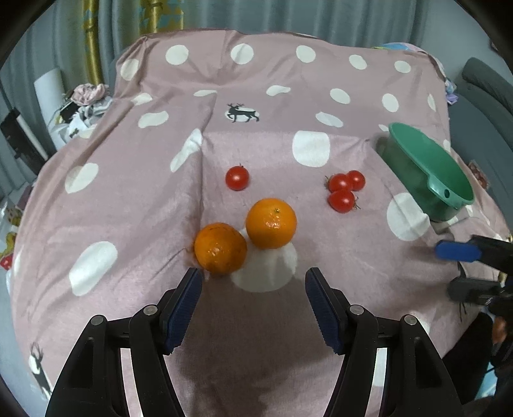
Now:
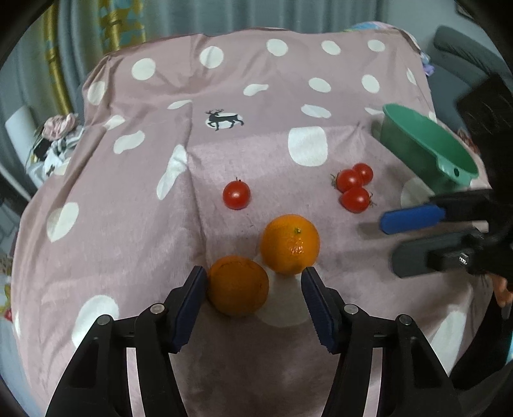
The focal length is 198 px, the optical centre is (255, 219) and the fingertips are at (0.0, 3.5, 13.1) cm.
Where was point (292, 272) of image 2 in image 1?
[269, 245]
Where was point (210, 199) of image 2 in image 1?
[214, 178]
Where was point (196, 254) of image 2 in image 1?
[192, 216]
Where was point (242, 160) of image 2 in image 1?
[249, 151]
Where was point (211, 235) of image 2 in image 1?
[209, 207]
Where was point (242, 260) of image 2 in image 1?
[228, 227]
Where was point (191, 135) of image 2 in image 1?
[209, 123]
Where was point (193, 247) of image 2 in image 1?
[191, 211]
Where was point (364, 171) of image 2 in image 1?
[357, 178]
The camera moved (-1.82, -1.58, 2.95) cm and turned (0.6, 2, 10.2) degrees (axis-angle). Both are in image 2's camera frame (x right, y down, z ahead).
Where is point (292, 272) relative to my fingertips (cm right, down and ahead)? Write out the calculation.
Match in image 1: (269, 245)
Lens distortion: small
Without the rotation = (269, 245) rotated by (-0.6, -2, -10.2) degrees = (267, 245)
Shift in y = 245 - 272 = -27 px
Pixels from centre = 245 - 219 = 26 px
Depth = (focal length * move down - pixels from centre * move ahead) / shift = (198 * (-1.58) - 26 * 2.95) / (-27) = (-312.84 - 76.7) / (-27) = -389.54 / (-27) = 14.4 cm
Right of the camera ~ 2.9 cm
Down from the camera ~ 4.0 cm
Offset = (right, down, depth) - fingertips = (2.9, 4.0, 14.4) - (0.0, 3.5, 13.1) = (2.9, 0.5, 1.3) cm
Would the fingertips close on that exact spot? maybe
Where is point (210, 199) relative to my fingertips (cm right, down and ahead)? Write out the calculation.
Match in image 1: (214, 178)
Lens distortion: small
Without the rotation = (214, 178) rotated by (-0.6, -2, -10.2) degrees = (200, 188)
Shift in y = 188 - 199 = -11 px
Pixels from centre = 188 - 219 = -31 px
Depth = (focal length * move down - pixels from centre * move ahead) / shift = (198 * (-1.58) - (-31) * 2.95) / (-11) = (-312.84 - (-91.45)) / (-11) = -221.39 / (-11) = 20.1 cm
Right of the camera = (x - centre x) * depth / focal length = (210 - 255) * 20.1 / 198 = -4.6 cm
Down from the camera = (y - centre y) * depth / focal length = (199 - 219) * 20.1 / 198 = -2.0 cm
Offset = (right, down, depth) - fingertips = (-4.6, -2.0, 20.1) - (0.0, 3.5, 13.1) = (-4.6, -5.5, 7.0) cm
Would the fingertips close on that exact spot? no
